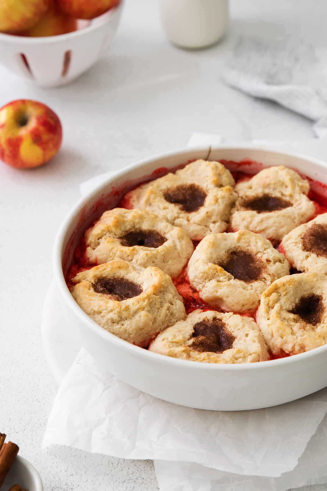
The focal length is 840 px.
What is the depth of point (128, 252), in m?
0.706
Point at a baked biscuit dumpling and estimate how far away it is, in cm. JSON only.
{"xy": [212, 339], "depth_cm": 65.0}
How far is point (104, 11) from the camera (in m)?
0.973
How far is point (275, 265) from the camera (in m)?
0.700
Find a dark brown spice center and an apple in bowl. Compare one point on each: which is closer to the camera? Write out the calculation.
Dark brown spice center: at (265, 203), depth: about 76.5 cm
Apple in bowl: at (52, 24), depth: about 97.4 cm
Depths: 76.5 < 97.4
Closer to the camera: dark brown spice center
